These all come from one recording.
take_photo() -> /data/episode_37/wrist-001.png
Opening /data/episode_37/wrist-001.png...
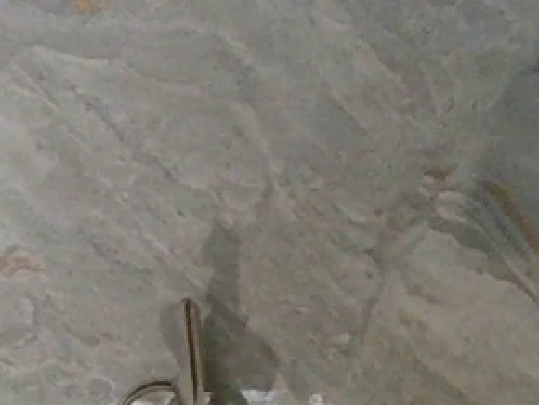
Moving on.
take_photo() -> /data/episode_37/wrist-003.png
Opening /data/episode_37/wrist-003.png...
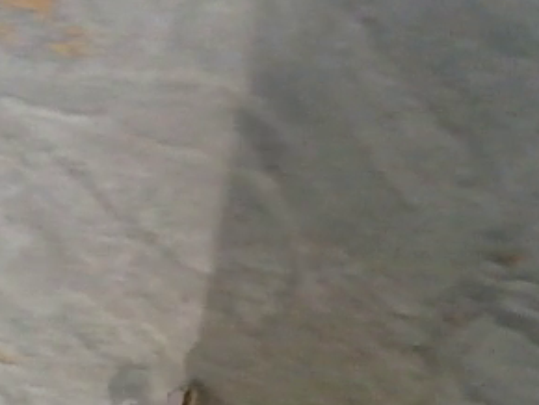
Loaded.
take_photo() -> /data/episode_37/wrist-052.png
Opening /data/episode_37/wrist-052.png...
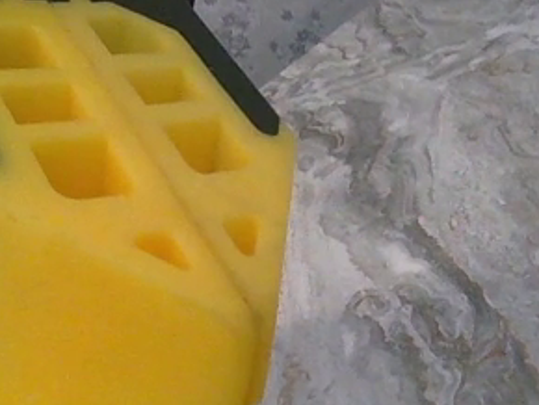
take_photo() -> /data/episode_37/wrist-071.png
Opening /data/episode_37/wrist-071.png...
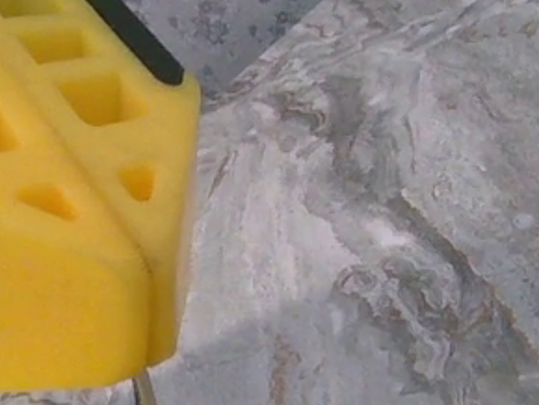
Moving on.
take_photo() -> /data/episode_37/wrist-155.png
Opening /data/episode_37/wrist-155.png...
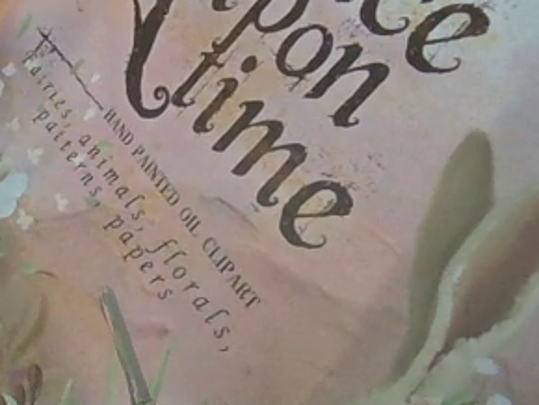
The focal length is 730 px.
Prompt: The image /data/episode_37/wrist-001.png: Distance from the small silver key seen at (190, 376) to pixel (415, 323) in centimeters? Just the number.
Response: 3

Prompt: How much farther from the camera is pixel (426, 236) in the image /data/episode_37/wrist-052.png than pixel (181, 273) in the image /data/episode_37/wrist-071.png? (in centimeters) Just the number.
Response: 39

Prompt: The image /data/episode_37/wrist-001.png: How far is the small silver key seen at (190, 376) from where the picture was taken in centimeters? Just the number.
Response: 11

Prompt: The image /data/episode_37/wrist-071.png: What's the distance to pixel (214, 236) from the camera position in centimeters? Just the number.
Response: 55

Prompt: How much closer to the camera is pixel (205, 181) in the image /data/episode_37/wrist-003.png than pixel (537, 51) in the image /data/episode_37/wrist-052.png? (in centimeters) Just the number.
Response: 46

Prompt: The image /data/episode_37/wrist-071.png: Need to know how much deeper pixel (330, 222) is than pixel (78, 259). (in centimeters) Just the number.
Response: 42

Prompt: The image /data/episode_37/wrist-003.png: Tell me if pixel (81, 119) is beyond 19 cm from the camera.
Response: no

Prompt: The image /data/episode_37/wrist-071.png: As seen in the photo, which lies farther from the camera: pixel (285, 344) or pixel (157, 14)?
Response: pixel (157, 14)

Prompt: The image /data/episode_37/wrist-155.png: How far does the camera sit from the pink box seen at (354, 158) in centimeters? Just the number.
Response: 11

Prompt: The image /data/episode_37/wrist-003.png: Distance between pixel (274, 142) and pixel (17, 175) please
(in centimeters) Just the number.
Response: 3

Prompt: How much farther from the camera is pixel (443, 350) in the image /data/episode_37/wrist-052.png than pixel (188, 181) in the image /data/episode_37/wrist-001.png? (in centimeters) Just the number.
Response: 30

